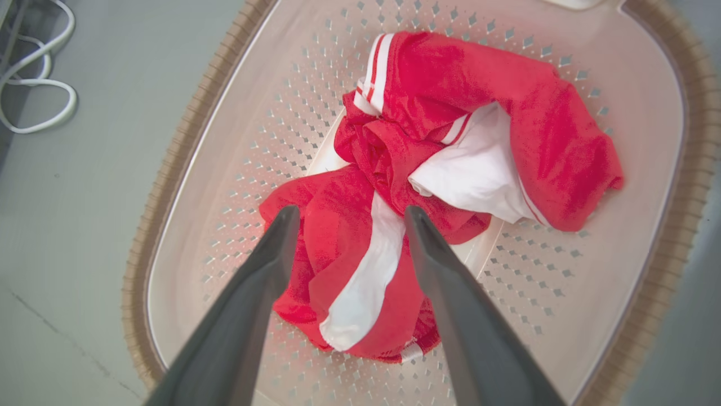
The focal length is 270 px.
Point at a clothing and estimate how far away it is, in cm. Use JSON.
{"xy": [479, 102], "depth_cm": 16.8}
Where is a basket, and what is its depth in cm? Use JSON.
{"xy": [237, 141], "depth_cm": 19.3}
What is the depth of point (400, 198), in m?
0.198
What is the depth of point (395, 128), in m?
0.198
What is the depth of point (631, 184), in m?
0.126
